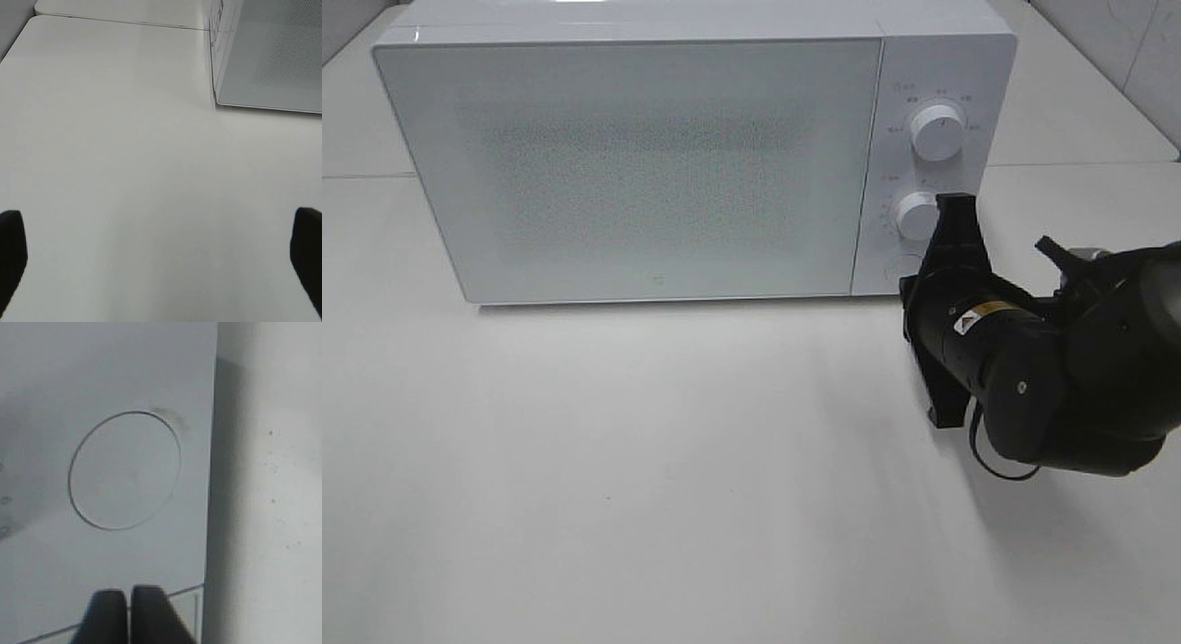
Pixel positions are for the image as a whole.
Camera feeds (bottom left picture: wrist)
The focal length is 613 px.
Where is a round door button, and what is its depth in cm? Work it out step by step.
Location: (126, 470)
Opposite edges: (79, 516), (170, 425)
Apparent size = sqrt((170 - 79)**2 + (516 - 425)**2) = 129 px
Physical size ~ 3.6 cm
Distance = focal length * physical size / apparent size = 613 * 3.6 / 129 = 17.1 cm
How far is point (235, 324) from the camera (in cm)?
19.0
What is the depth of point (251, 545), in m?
0.20
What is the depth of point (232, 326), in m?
0.19
